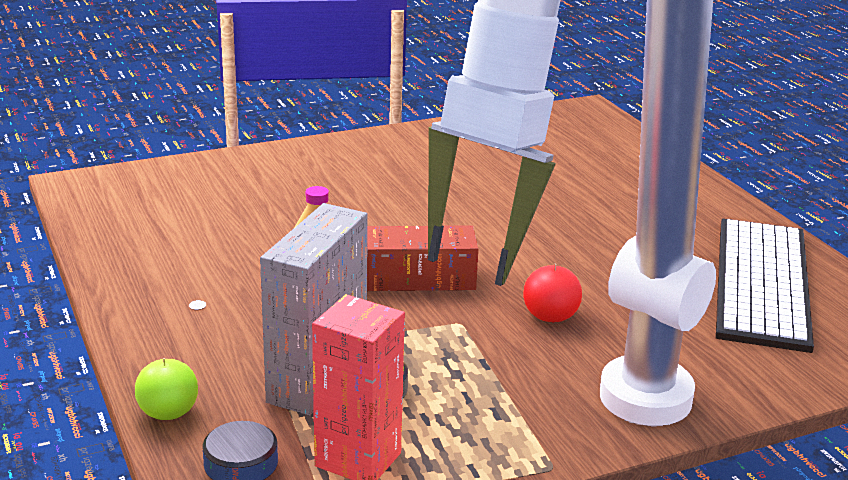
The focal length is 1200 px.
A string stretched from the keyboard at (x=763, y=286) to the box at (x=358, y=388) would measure 0.7 m.
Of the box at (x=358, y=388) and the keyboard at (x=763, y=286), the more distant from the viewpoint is the keyboard.
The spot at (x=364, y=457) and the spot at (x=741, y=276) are 0.7 m apart.
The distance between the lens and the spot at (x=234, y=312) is 1.7 m.
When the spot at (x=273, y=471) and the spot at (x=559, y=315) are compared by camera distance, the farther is the spot at (x=559, y=315).
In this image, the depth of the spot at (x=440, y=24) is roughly 5.2 m.
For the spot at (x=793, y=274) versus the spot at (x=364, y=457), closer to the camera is the spot at (x=364, y=457).
